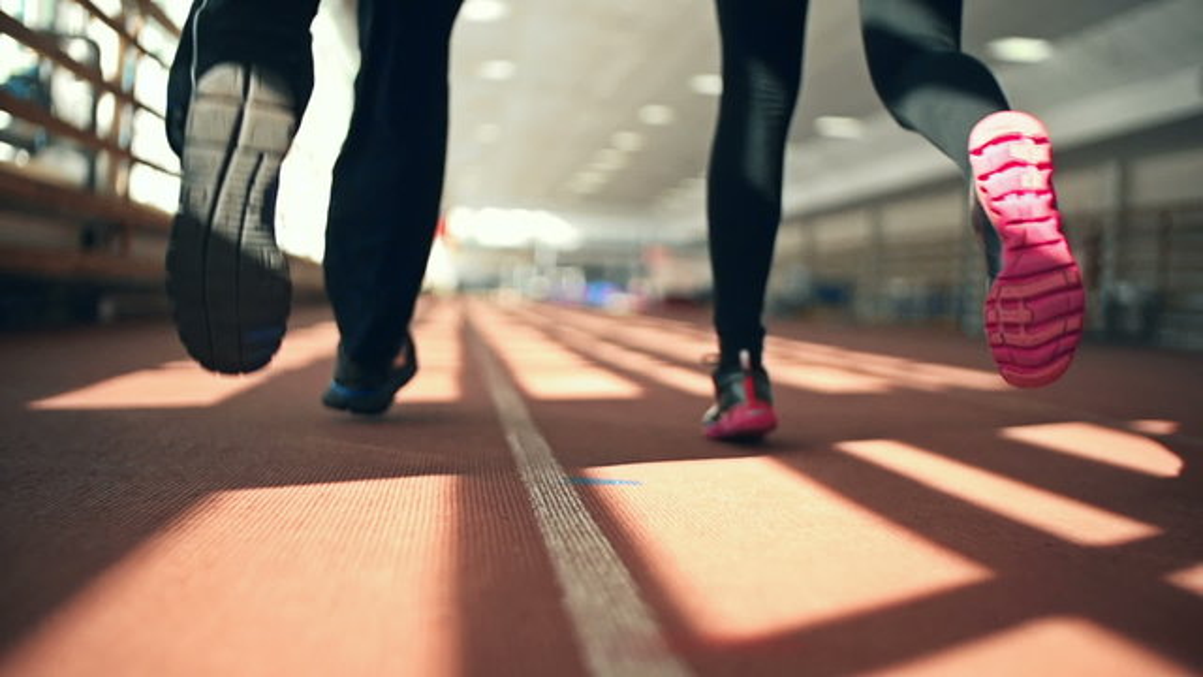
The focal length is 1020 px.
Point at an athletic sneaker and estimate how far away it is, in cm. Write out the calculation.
Position in the image: (232, 222)
Edges: (224, 369), (239, 64)
Size in pixels = √((239 − 224)² + (369 − 64)²) = 305 px
Real size ≈ 29.1 cm
Distance = focal length × real size / size in pixels = 1020 × 29.1 / 305 = 97.3 cm
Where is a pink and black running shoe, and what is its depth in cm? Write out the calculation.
Position in the image: (1027, 252)
Edges: (1008, 111), (1044, 384)
Size in pixels = √((1044 − 1008)² + (384 − 111)²) = 275 px
Real size ≈ 25.4 cm
Distance = focal length × real size / size in pixels = 1020 × 25.4 / 275 = 94.2 cm
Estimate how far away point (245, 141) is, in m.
0.97
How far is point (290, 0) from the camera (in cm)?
99.9
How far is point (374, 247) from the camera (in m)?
1.29
